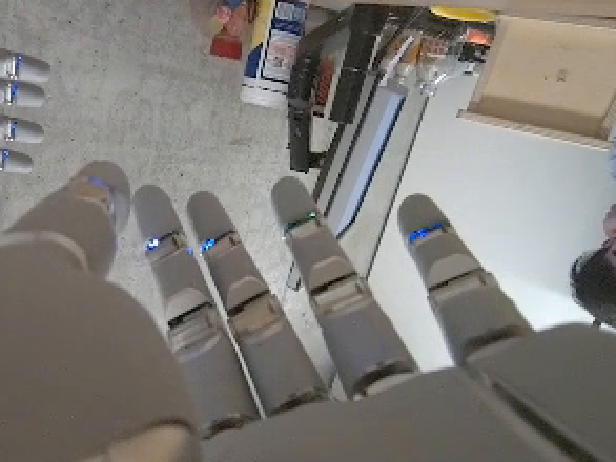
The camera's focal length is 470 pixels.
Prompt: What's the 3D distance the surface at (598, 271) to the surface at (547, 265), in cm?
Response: I'd say 93 centimeters.

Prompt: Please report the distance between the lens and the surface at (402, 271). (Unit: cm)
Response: Approximately 248 centimeters.

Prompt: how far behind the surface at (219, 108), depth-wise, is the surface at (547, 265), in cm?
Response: Estimated 88 centimeters.

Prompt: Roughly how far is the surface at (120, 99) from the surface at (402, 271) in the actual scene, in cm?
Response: 177 centimeters or so.

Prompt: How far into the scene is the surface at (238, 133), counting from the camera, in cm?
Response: About 138 centimeters from the camera.

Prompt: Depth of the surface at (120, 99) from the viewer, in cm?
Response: 99 centimeters or so.

